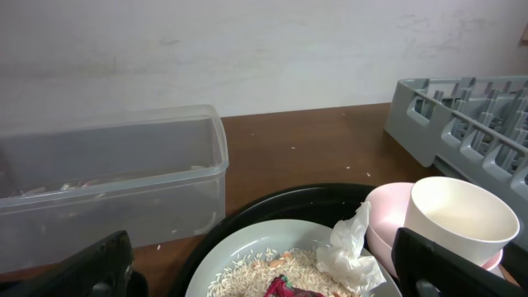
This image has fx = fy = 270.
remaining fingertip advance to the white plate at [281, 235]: 156 mm.
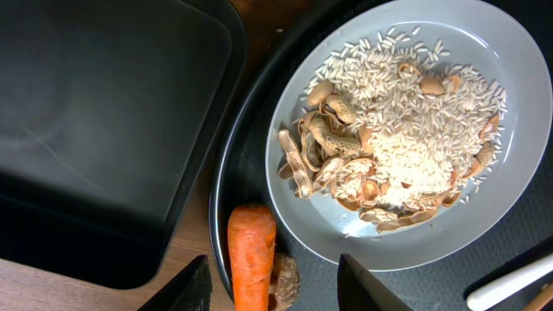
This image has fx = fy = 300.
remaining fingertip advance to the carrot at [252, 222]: 87 mm.
